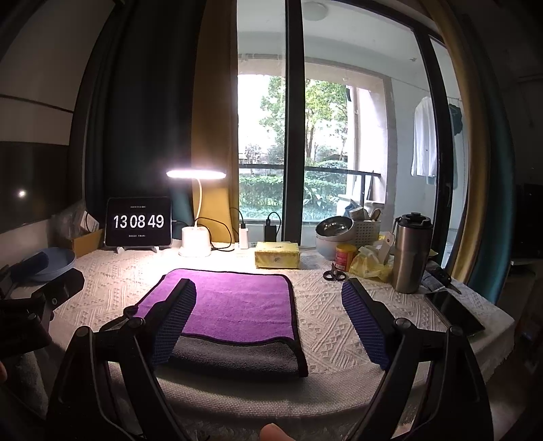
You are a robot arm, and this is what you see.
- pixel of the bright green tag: not visible
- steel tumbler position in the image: <411, 254>
